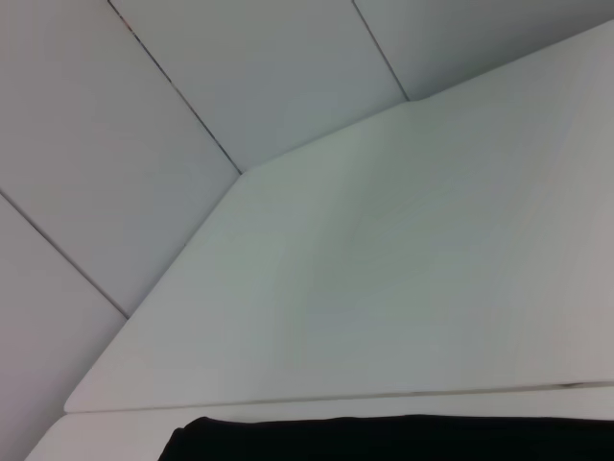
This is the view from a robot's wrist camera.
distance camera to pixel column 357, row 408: 18.6 inches.
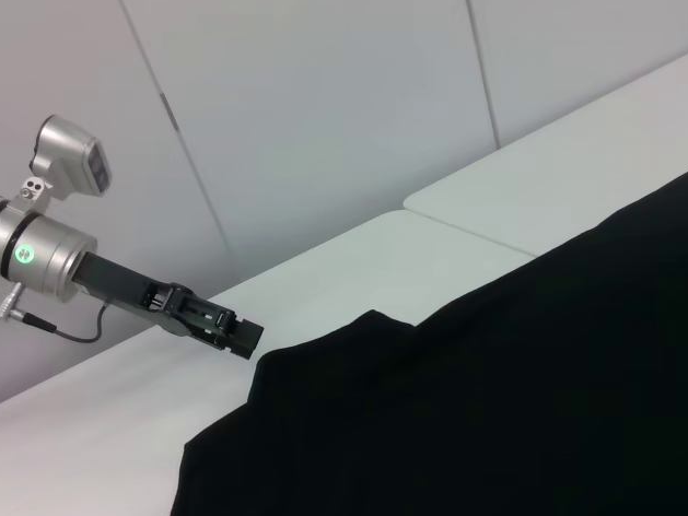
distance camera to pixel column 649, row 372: 17.0 inches.
